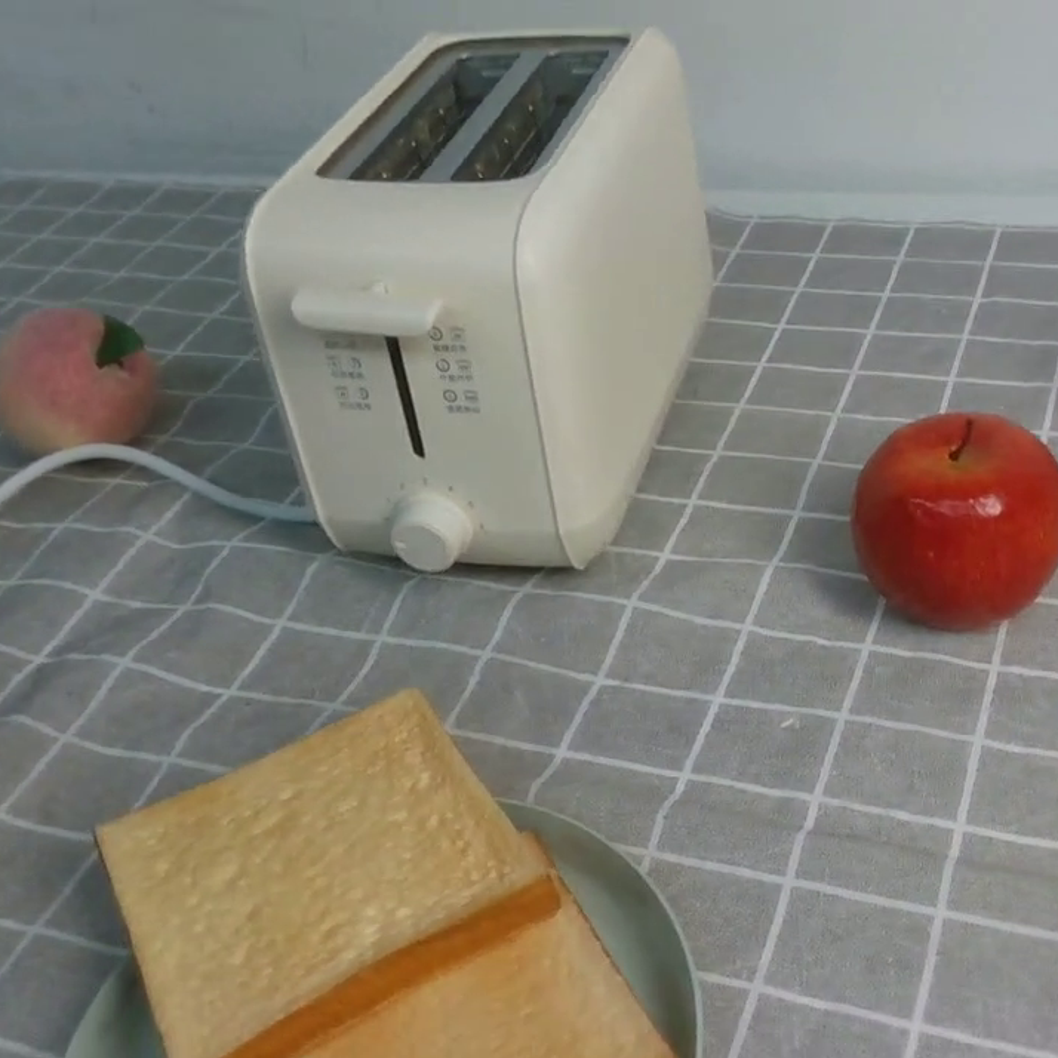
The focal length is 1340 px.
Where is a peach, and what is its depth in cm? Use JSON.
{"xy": [76, 368], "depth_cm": 64.7}
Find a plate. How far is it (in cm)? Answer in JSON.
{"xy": [636, 923], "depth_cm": 42.0}
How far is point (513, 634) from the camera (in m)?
0.544
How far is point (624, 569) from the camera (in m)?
0.570
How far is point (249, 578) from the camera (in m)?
0.592
